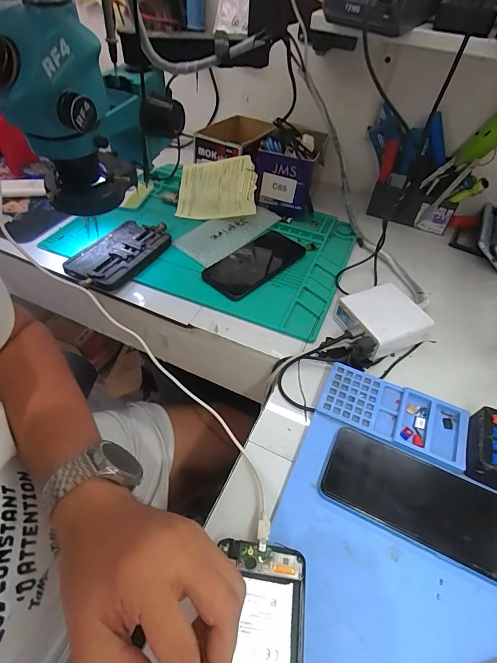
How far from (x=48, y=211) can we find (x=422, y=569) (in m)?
0.719

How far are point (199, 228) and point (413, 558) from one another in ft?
1.698

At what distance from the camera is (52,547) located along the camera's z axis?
325 mm

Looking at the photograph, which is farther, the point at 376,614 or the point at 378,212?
the point at 378,212

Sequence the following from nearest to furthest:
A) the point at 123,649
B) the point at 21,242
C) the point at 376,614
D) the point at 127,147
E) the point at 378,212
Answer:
the point at 123,649
the point at 376,614
the point at 127,147
the point at 21,242
the point at 378,212

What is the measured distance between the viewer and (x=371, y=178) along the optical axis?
0.706 meters

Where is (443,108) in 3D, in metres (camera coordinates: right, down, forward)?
(0.292, -0.334, 0.543)

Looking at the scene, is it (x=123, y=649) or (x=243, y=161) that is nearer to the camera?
(x=123, y=649)

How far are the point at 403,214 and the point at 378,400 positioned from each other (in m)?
0.408

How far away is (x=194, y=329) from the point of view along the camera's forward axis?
1.569 ft

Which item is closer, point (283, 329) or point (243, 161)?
point (283, 329)

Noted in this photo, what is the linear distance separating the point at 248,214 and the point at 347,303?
0.239m

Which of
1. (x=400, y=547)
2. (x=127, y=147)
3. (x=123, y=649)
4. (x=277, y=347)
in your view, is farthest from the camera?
(x=127, y=147)

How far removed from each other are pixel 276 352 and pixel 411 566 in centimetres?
24.6

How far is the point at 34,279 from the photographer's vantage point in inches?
22.36

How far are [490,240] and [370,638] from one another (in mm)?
573

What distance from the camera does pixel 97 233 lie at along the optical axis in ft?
1.951

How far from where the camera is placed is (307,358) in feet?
1.468

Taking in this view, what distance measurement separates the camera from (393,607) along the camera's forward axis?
28.4 centimetres

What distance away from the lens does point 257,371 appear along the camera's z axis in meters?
0.483

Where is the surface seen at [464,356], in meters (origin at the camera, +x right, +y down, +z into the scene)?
(0.287, 0.033, 0.481)

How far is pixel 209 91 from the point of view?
28.10 inches

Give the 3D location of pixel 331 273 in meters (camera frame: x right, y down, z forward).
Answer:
(0.127, -0.089, 0.557)
